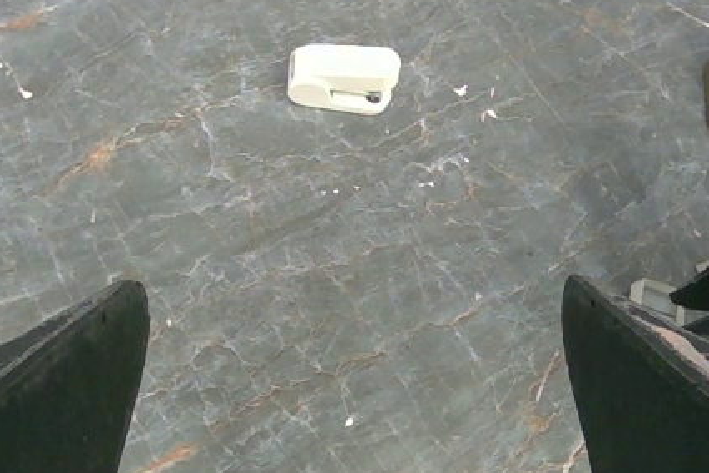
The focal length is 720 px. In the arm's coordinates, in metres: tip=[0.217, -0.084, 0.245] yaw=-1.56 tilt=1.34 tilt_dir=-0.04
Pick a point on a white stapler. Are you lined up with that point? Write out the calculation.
White stapler: pixel (342, 77)
Spot straight below the gripper: (254, 444)
Offset right in the image ≈ 0.038 m
Offset up in the image ≈ 0.205 m
Image right, in the arm's axes = (cos(yaw), sin(yaw)) = (cos(-1.56), sin(-1.56)) = (0.011, -1.000)
Image up, in the arm's axes = (-sin(yaw), cos(yaw)) = (1.000, 0.011)
Move = offset right × image right + offset up × image up = 0.038 × (0.011, -1.000) + 0.205 × (1.000, 0.011) = (0.205, -0.036) m
New position = tip + move = (0.217, -0.084) + (0.205, -0.036) = (0.422, -0.120) m
Distance to move = √(0.205² + (-0.036)²) = 0.208 m
Lined up (within 0.02 m)? 0.208 ≥ 0.02, so no
